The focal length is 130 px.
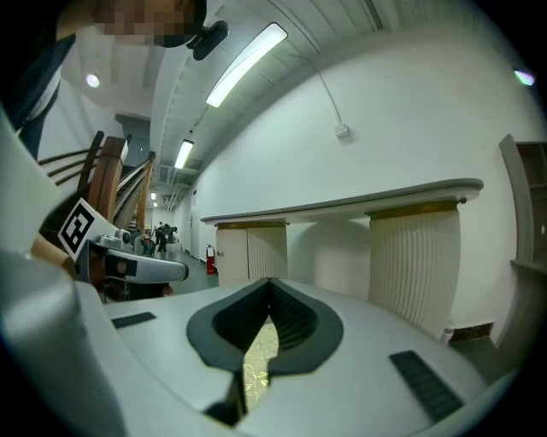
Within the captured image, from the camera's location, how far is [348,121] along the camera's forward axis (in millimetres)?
694

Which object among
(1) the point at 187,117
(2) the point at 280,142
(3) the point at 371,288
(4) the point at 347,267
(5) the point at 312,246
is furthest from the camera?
(1) the point at 187,117

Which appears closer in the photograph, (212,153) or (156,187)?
(212,153)

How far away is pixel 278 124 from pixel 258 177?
0.606 meters

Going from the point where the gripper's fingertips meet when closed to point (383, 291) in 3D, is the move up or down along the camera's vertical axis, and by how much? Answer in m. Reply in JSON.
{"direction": "down", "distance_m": 0.150}

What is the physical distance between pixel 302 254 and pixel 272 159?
904 millimetres

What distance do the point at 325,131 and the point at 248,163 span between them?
94.1 cm

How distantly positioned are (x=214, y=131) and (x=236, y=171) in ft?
4.218

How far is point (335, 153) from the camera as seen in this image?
0.767 meters

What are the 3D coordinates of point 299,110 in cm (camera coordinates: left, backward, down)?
(-25.4, -98.7, -97.9)

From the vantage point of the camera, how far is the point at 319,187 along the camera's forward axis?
845mm

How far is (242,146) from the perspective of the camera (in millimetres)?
1626

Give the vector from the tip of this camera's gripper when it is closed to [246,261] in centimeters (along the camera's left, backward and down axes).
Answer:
(10.4, -43.0, 14.5)

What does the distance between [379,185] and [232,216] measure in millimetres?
764

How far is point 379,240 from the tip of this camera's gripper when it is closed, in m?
0.354

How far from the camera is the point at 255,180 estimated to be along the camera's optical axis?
134.4cm

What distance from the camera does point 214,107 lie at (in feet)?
5.189

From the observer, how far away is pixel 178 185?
148.06 inches

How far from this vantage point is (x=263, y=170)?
1259 mm

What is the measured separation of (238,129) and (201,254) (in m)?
2.560

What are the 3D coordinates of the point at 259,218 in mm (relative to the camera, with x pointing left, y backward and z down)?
(43, -437, 10)

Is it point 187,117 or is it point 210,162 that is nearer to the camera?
point 187,117

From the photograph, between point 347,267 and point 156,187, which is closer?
point 347,267

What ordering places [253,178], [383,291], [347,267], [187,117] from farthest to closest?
[187,117] → [253,178] → [347,267] → [383,291]

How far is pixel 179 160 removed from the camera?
2377 millimetres

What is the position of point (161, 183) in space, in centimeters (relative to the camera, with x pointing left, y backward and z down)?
(372.2, -348.0, -110.8)

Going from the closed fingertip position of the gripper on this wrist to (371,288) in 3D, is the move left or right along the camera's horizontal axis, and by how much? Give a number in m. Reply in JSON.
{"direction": "right", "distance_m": 0.319}
